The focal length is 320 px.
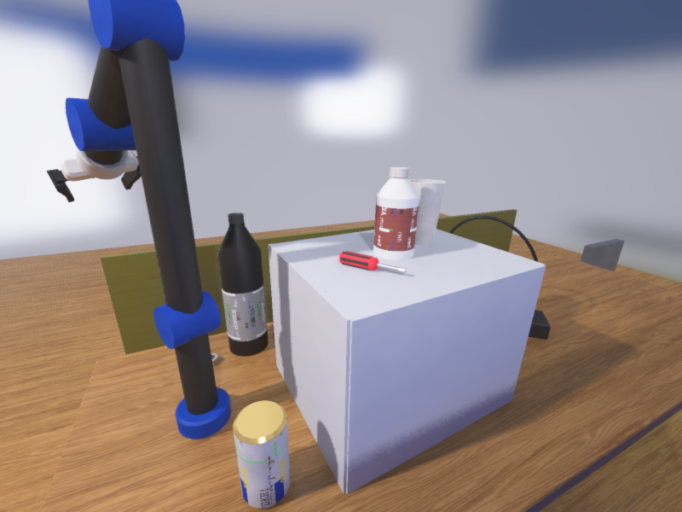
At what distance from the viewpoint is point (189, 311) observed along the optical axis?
1.479 ft

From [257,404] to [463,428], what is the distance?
1.147 feet

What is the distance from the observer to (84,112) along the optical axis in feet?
1.279

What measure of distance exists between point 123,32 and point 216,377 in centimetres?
57.2

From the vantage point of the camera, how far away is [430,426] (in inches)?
18.93

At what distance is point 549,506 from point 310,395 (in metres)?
1.459

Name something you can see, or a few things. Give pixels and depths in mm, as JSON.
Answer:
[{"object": "screwdriver", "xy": [365, 262], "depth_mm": 464}, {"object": "bottle", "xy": [243, 289], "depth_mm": 650}, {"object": "can", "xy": [262, 453], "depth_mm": 379}]

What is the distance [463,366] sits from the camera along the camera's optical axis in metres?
0.474

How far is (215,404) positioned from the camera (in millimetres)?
526

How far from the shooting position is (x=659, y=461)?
1.494m

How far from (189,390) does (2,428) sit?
1.984 metres

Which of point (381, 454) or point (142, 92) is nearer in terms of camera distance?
point (142, 92)

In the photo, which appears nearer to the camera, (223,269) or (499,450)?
(499,450)

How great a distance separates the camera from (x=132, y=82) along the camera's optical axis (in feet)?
1.127

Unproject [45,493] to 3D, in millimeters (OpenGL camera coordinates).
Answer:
(-1237, -994, -1326)

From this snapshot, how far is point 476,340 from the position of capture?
0.469 m

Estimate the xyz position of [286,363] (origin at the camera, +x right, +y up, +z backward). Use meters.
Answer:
(-0.105, -0.205, -0.603)

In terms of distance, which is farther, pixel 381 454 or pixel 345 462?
pixel 381 454
